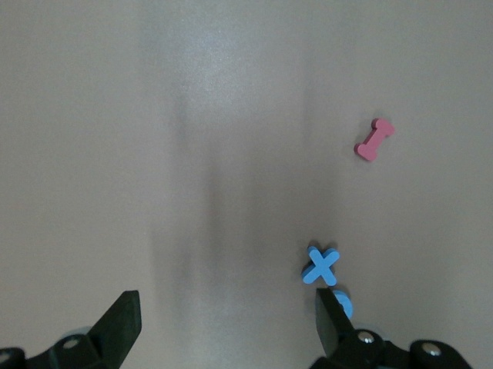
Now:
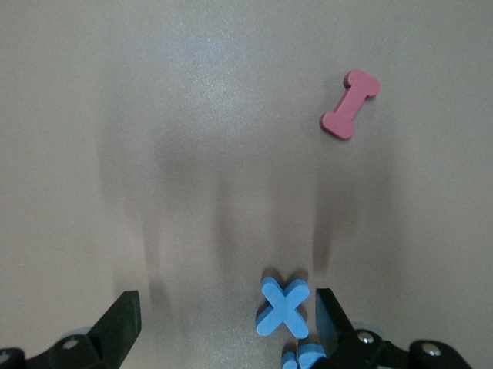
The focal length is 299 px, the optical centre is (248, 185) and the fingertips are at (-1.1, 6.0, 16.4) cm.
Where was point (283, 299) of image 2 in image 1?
[322, 260]
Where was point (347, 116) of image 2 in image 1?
[373, 147]
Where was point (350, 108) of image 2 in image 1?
[375, 142]
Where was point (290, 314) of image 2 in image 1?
[325, 270]
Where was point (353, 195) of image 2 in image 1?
[372, 196]
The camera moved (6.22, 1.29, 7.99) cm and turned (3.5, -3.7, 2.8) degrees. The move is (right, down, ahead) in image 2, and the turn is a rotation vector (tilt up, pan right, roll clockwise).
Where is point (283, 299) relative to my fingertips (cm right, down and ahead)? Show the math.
In image 1: (322, 260)
Lens distortion: small
Without the rotation = (322, 260) rotated by (-3.5, 3.7, -2.8) degrees = (349, 277)
Shift in x = 349 - 283 = 66 px
Pixels from centre = 349 - 248 = 101 px
Depth = (focal length × move right - pixels from centre × move ahead) / shift = (299 × 6.22 - 101 × 7.99) / 66 = (1859.78 - 806.99) / 66 = 1052.79 / 66 = 16.0 cm
Right of the camera = (x - centre x) × depth / focal length = (283 - 248) × 16.0 / 299 = 1.9 cm
Down from the camera = (y - centre y) × depth / focal length = (299 - 185) × 16.0 / 299 = 6.1 cm
Offset = (right, down, depth) - fingertips = (1.9, 6.1, 16.0) - (-1.1, 6.0, 16.4) = (3.0, 0.1, -0.4) cm
Would closing now pinch that exact spot? maybe
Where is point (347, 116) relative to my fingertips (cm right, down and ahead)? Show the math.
In image 1: (373, 147)
Lens distortion: small
Without the rotation = (373, 147) rotated by (-3.5, 3.7, -2.8) degrees = (394, 158)
Shift in x = 394 - 347 = 47 px
Pixels from centre = 394 - 248 = 146 px
Depth = (focal length × move right - pixels from centre × move ahead) / shift = (299 × 6.22 - 146 × 7.99) / 47 = (1859.78 - 1166.54) / 47 = 693.24 / 47 = 14.7 cm
Right of the camera = (x - centre x) × depth / focal length = (347 - 248) × 14.7 / 299 = 4.9 cm
Down from the camera = (y - centre y) × depth / focal length = (116 - 185) × 14.7 / 299 = -3.4 cm
Offset = (right, down, depth) - fingertips = (4.9, -3.4, 14.7) - (-1.1, 6.0, 16.4) = (6.0, -9.4, -1.7) cm
Would closing now pinch that exact spot? no
